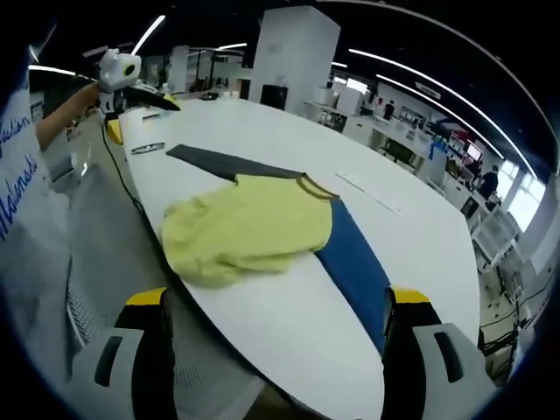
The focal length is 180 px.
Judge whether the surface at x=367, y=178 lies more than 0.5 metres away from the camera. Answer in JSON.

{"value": true}

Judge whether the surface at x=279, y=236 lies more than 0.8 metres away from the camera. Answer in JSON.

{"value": false}

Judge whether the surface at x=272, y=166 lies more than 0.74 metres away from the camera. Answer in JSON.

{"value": false}

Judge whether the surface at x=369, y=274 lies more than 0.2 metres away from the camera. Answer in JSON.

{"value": true}

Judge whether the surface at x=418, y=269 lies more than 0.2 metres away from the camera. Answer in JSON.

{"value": true}

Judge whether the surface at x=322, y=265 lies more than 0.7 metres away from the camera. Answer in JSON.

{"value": false}

